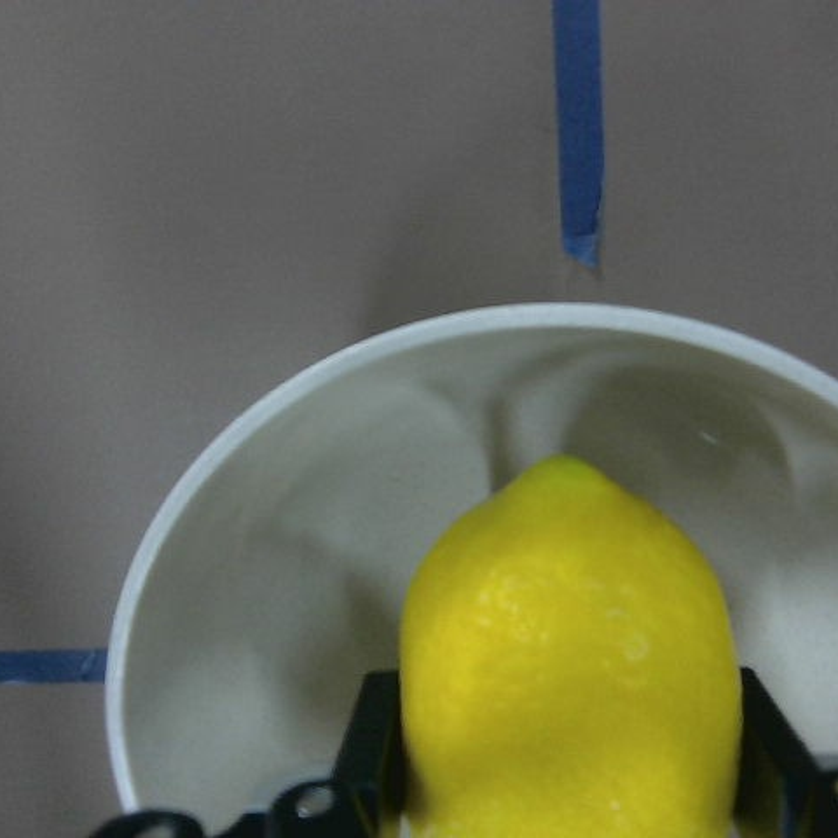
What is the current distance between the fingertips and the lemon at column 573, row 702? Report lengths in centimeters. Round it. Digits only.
3

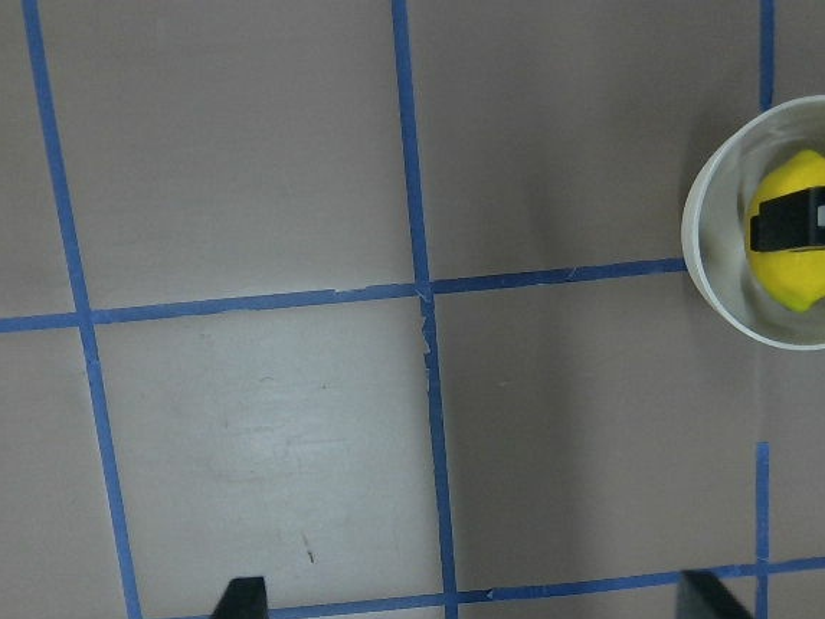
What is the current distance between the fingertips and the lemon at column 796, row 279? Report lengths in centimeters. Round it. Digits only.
36

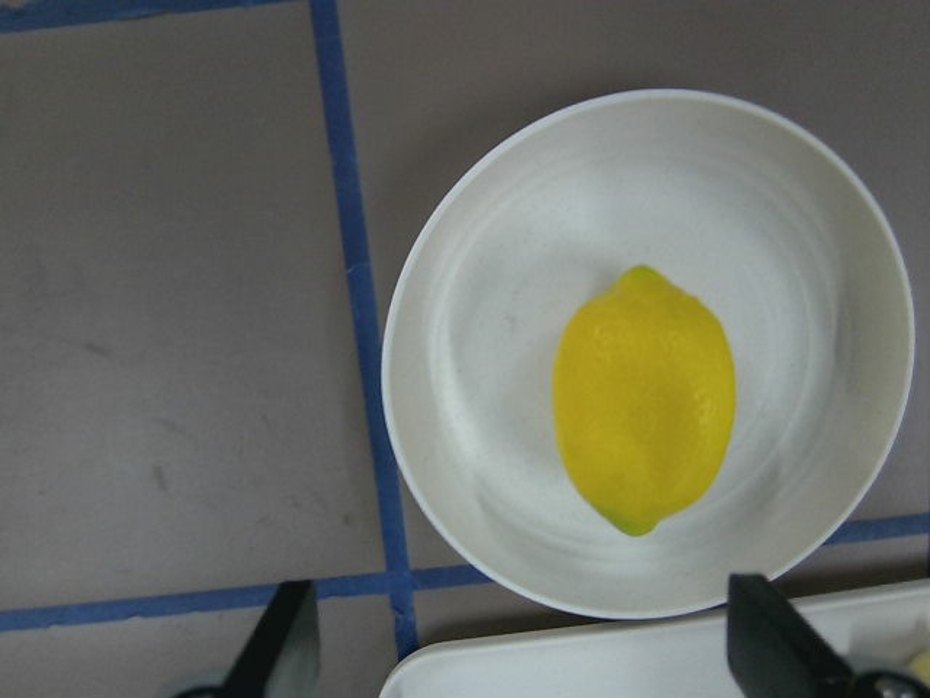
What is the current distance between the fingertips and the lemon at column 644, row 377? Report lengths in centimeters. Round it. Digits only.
8

